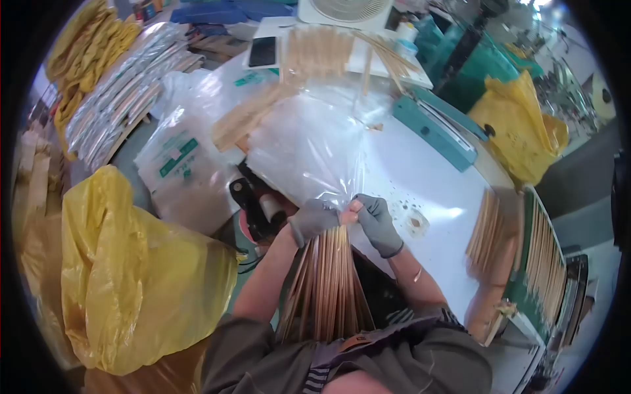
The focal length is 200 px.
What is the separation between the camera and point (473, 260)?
439 millimetres

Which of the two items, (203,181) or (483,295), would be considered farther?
(203,181)

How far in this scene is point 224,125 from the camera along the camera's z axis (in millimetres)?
394

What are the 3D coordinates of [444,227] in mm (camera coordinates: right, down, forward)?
(341, 75, 473)

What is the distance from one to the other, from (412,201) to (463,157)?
0.800 feet

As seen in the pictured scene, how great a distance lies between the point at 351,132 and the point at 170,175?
837 mm

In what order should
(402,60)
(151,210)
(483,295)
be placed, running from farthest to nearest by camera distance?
(151,210), (402,60), (483,295)

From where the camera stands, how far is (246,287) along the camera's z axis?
0.297m

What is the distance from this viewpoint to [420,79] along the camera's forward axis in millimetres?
486

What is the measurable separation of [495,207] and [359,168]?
519mm

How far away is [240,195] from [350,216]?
451 millimetres

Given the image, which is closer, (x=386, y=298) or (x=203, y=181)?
(x=386, y=298)

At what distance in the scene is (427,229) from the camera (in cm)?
46.4

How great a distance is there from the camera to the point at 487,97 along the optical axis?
41.4 centimetres

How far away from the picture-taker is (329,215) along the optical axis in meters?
0.311

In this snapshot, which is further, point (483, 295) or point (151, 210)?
point (151, 210)

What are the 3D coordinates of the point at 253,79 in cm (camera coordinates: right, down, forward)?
(-25.0, -46.0, 63.9)

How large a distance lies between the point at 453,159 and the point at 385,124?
247mm

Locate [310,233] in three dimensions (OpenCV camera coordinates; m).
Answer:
(-0.014, 0.053, 0.313)

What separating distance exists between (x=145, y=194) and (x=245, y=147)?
802 millimetres

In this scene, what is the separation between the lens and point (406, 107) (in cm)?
50.8

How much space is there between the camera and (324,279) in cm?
32.3

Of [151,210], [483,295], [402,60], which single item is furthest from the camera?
[151,210]
